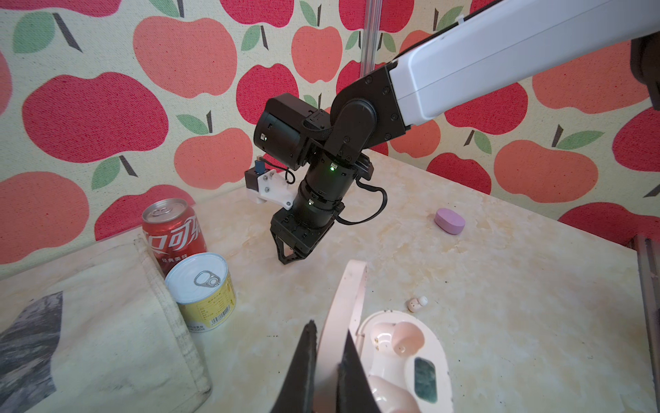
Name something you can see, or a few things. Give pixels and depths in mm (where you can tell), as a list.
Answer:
- purple case (449, 221): 466 mm
- pink case (406, 357)

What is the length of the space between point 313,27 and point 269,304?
2.132 feet

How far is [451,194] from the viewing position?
1.945 feet

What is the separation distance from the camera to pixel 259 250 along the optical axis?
41.8 cm

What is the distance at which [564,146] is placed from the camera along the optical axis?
51.1 centimetres

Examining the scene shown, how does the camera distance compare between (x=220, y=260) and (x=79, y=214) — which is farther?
(x=79, y=214)

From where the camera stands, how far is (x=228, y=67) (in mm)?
517

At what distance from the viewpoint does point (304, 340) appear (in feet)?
0.267

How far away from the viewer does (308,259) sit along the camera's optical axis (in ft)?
1.331

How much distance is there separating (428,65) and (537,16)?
0.190 ft

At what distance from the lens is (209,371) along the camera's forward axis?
26.8 cm

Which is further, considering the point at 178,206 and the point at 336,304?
the point at 178,206

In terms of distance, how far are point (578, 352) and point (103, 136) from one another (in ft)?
2.575

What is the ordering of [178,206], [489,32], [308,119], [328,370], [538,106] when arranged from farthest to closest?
[538,106], [178,206], [308,119], [489,32], [328,370]

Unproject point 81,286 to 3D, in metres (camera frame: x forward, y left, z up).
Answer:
(0.299, 0.317, -0.102)

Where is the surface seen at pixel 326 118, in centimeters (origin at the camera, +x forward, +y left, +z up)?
(24.2, -0.1, 8.2)

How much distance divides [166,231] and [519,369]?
464 millimetres

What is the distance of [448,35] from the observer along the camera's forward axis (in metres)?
0.151
